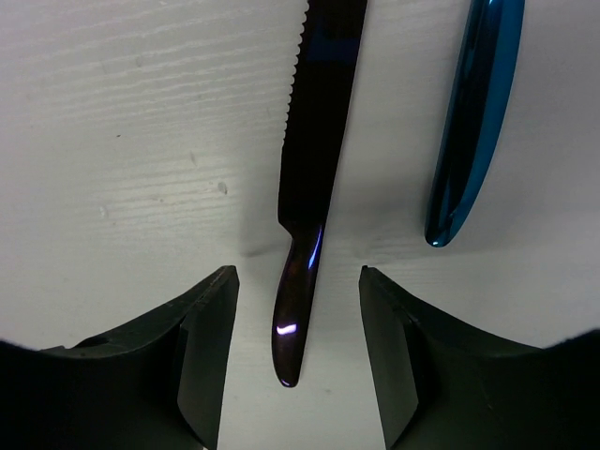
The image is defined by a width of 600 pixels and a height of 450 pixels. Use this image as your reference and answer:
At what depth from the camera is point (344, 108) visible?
12.1cm

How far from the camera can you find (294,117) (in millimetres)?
124

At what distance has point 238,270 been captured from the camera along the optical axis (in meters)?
0.161

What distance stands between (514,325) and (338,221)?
0.098 meters

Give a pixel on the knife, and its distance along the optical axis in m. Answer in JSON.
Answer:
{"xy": [323, 112], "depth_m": 0.122}

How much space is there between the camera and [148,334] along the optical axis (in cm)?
7.9

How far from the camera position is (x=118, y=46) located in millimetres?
117

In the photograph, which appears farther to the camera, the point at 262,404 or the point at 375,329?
the point at 262,404

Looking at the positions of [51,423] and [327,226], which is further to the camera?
[327,226]

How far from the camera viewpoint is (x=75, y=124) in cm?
13.2

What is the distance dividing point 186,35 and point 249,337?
13.5 centimetres

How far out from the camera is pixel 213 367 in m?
0.110

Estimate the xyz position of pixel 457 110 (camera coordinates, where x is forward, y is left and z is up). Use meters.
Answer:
(0.117, -0.051, 0.036)

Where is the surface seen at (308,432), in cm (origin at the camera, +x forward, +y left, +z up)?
(22.5, -0.7, -12.8)

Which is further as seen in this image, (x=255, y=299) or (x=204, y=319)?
(x=255, y=299)

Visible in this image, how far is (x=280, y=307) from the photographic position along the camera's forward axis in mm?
168

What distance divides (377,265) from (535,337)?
0.087 metres

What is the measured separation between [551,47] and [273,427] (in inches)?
9.05
